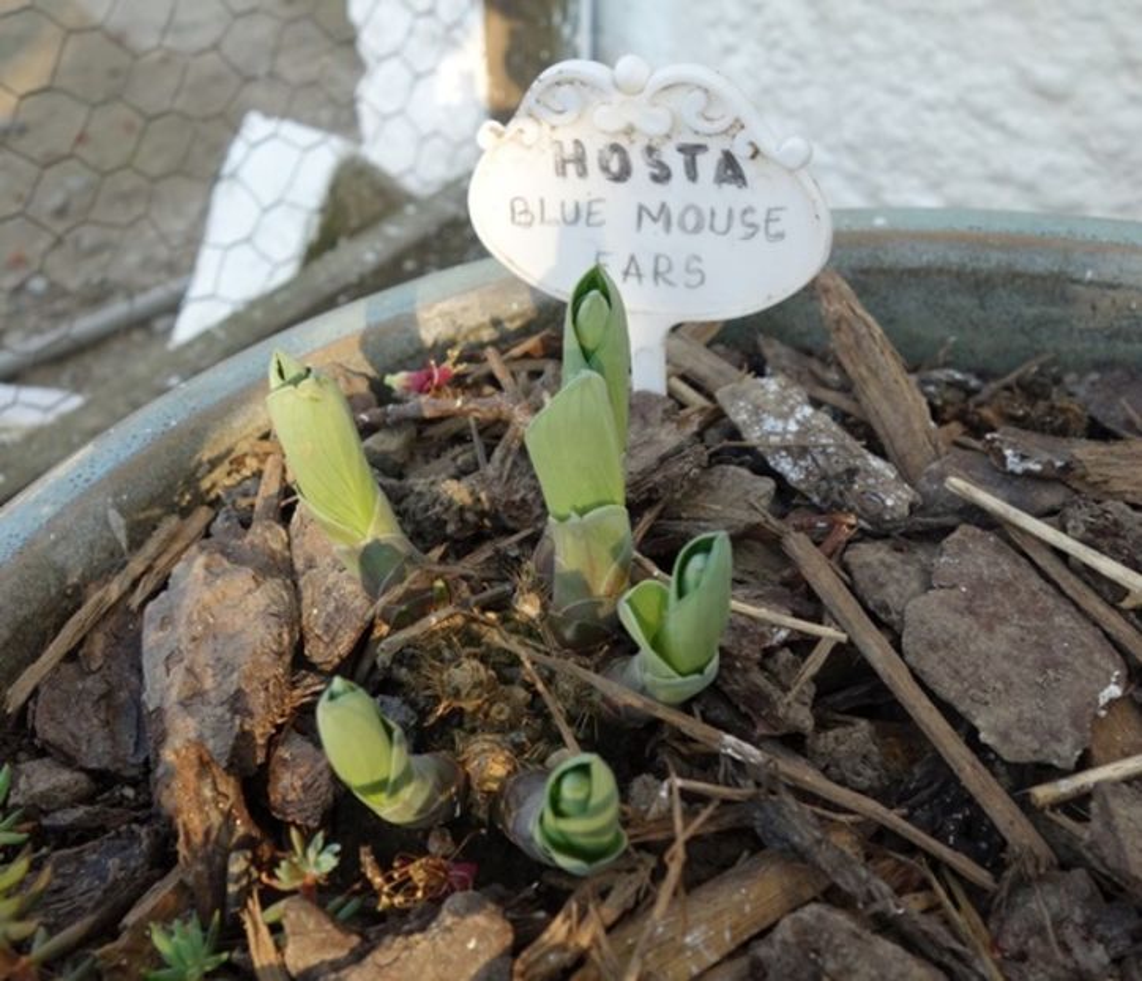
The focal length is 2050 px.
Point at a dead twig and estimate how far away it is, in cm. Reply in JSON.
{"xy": [756, 759], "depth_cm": 28.4}
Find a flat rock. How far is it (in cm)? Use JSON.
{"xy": [221, 650], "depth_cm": 30.0}
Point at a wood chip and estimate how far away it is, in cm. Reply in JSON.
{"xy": [879, 379], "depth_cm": 34.6}
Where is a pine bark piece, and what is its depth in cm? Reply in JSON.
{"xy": [915, 699], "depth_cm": 29.9}
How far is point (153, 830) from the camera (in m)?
0.29
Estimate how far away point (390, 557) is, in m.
0.30
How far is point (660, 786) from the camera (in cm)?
28.4
